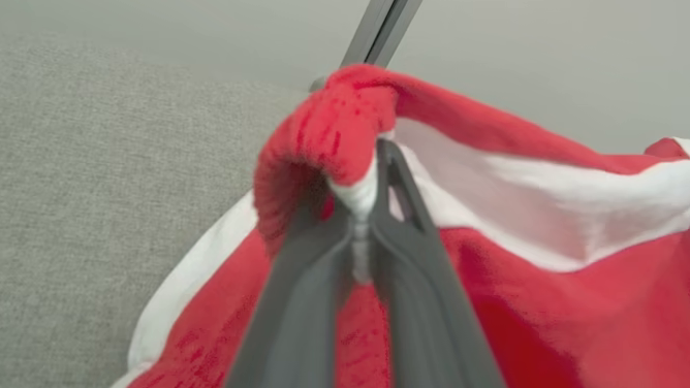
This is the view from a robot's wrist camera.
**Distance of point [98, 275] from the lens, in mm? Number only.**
194

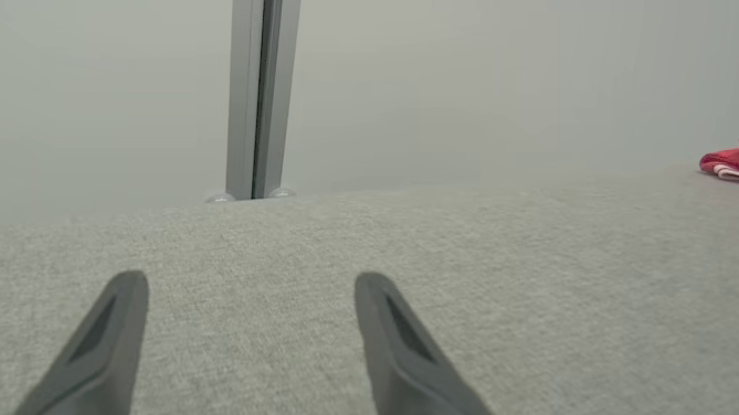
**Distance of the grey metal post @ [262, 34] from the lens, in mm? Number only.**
535

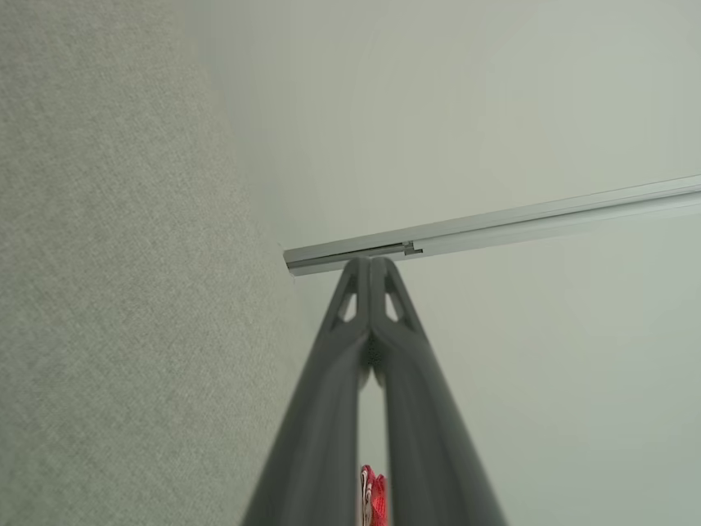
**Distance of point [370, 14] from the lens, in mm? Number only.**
578

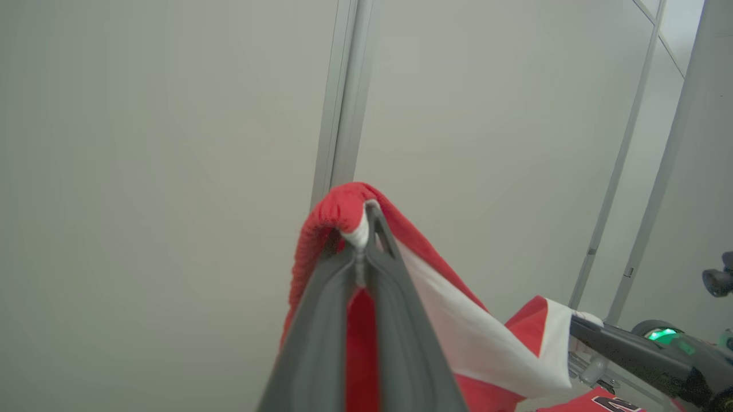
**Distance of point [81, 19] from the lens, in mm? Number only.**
272

